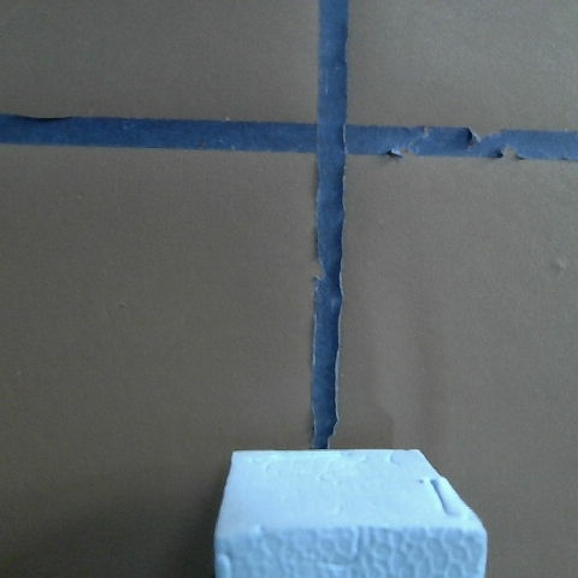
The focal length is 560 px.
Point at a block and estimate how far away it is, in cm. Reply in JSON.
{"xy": [325, 512], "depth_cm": 13.2}
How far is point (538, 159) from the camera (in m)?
0.19
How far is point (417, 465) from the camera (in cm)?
15.7
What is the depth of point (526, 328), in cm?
19.3
